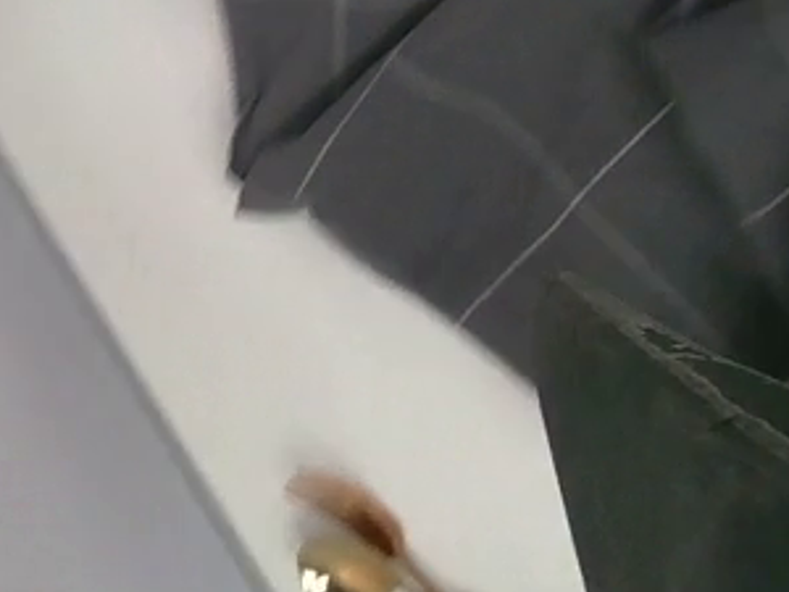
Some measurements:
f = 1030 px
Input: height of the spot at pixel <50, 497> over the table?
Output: Measured up from the table, the spot at pixel <50, 497> is at 4.5 centimeters.
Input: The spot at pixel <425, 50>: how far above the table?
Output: Relative to the table, the height of the spot at pixel <425, 50> is 3.5 centimeters.
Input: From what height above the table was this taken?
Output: The lens's height over the table is 37.9 centimeters.
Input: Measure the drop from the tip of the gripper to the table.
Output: The fingertips are 26.8 centimeters off the table.
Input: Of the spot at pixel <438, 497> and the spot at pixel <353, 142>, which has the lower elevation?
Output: Of the spot at pixel <438, 497> and the spot at pixel <353, 142>, the spot at pixel <438, 497> is lower.
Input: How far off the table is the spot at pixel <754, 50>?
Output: The spot at pixel <754, 50> is 2.8 centimeters above the table.
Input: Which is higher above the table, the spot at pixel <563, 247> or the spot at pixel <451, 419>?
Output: Of the spot at pixel <563, 247> and the spot at pixel <451, 419>, the spot at pixel <563, 247> is higher.
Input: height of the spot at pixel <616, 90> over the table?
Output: The spot at pixel <616, 90> is 2.7 centimeters above the table.
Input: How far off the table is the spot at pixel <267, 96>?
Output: Measured up from the table, the spot at pixel <267, 96> is at 2.1 centimeters.
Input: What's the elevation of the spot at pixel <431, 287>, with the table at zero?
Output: Measured up from the table, the spot at pixel <431, 287> is at 1.6 centimeters.
